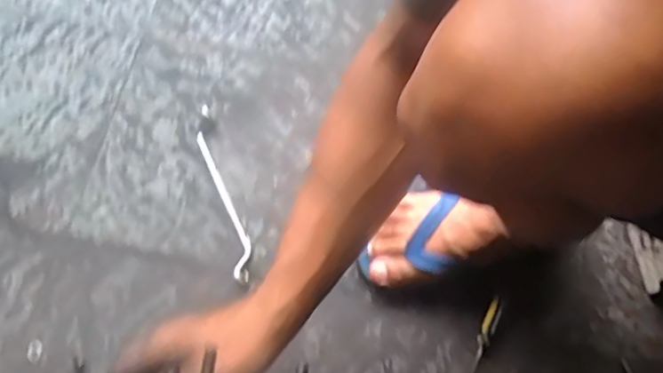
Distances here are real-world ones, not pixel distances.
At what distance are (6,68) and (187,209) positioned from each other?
330 mm

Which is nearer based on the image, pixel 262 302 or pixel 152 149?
pixel 262 302

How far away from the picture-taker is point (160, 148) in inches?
26.93

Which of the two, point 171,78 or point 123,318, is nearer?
point 123,318

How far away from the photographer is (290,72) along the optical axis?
718 millimetres

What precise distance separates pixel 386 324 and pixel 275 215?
0.18 metres

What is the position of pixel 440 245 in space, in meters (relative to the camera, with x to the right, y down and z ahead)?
(0.116, 0.063, 0.585)

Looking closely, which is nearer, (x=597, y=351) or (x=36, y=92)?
(x=597, y=351)

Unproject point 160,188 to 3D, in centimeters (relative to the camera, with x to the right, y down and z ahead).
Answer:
(-20.8, 0.3, 67.0)

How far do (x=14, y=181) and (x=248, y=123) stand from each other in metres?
0.29

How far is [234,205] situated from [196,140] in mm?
99

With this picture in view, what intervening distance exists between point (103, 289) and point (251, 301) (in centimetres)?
29.7

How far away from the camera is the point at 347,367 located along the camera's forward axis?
59.3 centimetres

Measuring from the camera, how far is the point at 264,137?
2.261ft

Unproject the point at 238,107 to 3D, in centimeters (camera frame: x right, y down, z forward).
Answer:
(-11.8, -10.1, 70.1)

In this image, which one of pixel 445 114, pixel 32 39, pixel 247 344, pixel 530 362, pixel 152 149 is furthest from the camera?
pixel 32 39

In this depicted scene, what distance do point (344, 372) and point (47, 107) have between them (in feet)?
1.65

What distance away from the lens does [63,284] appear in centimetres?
63.5

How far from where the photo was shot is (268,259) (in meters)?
0.63

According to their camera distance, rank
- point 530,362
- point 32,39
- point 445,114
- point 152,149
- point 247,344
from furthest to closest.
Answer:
point 32,39
point 152,149
point 530,362
point 247,344
point 445,114

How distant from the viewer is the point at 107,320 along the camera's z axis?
2.030ft

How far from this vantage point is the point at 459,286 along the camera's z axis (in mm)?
609

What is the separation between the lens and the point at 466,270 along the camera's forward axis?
2.009 ft
